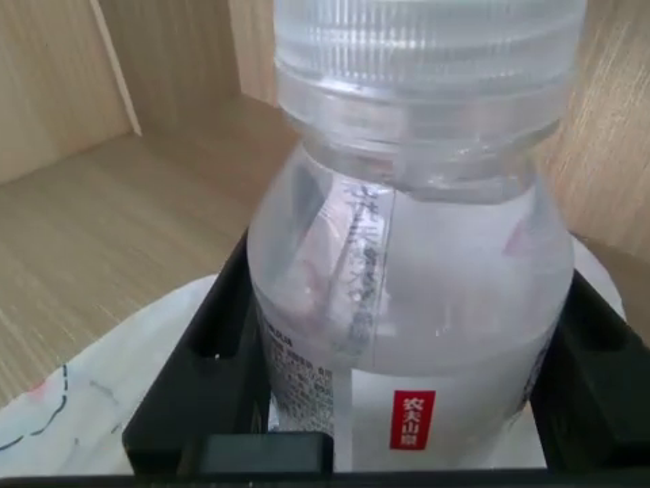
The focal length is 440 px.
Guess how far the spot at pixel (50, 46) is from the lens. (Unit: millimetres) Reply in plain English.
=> The distance from the camera to the spot at pixel (50, 46) is 403 millimetres.
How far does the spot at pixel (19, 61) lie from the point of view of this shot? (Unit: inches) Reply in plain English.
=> The z-distance from the camera to the spot at pixel (19, 61) is 15.4 inches.
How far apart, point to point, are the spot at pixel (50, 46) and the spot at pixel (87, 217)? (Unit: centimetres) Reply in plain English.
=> Measured point to point, the spot at pixel (50, 46) and the spot at pixel (87, 217) are 16.1 centimetres apart.
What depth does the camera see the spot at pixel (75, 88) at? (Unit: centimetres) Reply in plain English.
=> The depth of the spot at pixel (75, 88) is 43.3 centimetres.
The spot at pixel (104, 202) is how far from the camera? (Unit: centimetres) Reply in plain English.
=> Seen from the camera, the spot at pixel (104, 202) lies at a depth of 39.8 centimetres.
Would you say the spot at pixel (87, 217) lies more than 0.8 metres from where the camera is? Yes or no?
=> no
